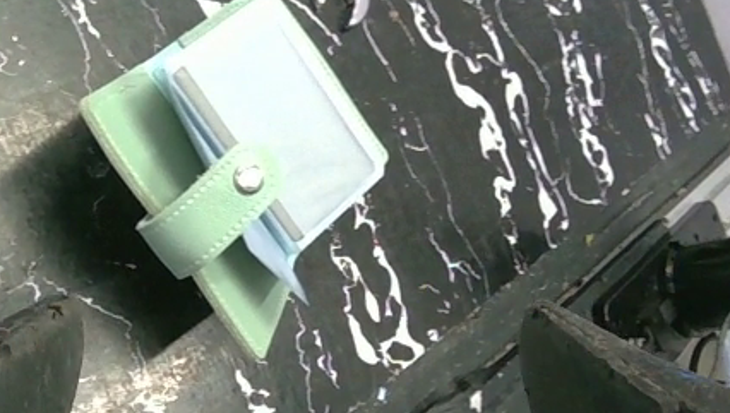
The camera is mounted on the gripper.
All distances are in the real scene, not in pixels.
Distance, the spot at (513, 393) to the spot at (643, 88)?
11.5 inches
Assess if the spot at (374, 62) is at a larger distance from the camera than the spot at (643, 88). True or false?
False
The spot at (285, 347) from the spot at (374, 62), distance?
6.2 inches
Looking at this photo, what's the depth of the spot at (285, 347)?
12.4 inches
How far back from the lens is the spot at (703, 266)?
20.0 inches
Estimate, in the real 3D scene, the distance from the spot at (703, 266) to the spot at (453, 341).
8.5 inches
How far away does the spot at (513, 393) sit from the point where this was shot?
16.3 inches
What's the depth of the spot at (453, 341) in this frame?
15.3 inches
